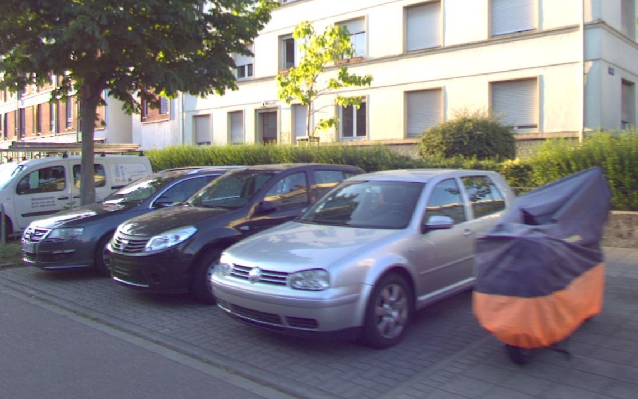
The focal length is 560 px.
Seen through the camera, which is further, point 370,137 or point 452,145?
point 370,137

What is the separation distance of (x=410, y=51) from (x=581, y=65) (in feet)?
20.6

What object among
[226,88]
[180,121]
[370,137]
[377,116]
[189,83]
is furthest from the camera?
[180,121]

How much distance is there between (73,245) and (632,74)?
1721cm

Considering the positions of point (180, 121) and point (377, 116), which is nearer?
point (377, 116)

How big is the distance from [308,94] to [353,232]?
14.9 metres

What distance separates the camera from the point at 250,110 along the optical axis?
26006 mm

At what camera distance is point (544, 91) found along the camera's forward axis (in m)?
16.3

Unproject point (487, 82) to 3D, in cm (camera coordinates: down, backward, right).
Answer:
(-368, -1765, 544)

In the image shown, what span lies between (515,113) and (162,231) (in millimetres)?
13876

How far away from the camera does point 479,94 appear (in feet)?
58.5

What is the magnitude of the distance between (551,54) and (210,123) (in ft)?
56.6

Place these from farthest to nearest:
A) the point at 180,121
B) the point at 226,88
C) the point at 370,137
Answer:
1. the point at 180,121
2. the point at 370,137
3. the point at 226,88

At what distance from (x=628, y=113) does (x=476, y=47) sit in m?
5.46

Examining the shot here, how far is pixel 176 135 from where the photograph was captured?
30329 millimetres

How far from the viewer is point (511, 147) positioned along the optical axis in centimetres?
1491

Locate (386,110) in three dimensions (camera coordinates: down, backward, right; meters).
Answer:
(-3.23, -20.52, 2.54)

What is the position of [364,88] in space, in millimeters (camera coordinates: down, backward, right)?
(-4130, -21138, 1780)

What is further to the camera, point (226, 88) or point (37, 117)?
point (37, 117)

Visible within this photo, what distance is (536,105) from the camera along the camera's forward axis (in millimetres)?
16724

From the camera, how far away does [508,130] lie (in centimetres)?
1508

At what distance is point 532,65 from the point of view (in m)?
16.5

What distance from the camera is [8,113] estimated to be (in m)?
54.0
